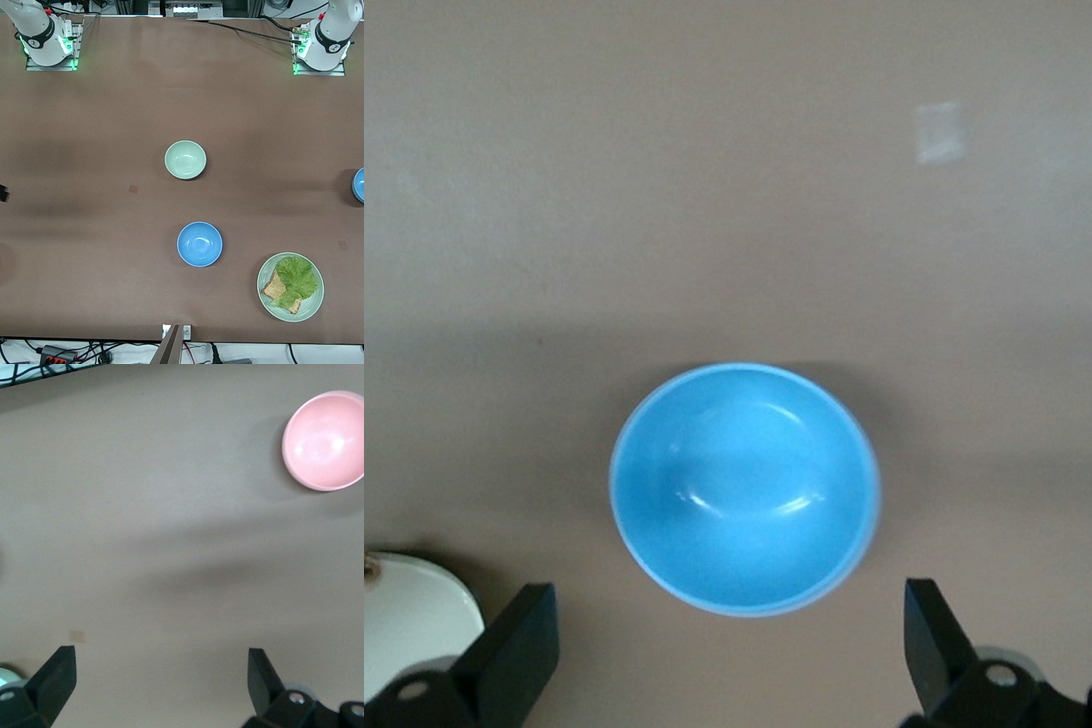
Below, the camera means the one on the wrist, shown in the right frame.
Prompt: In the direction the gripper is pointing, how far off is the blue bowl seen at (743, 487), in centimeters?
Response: Approximately 18.2 centimeters

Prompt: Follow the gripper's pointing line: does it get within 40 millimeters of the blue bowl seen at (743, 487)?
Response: Yes

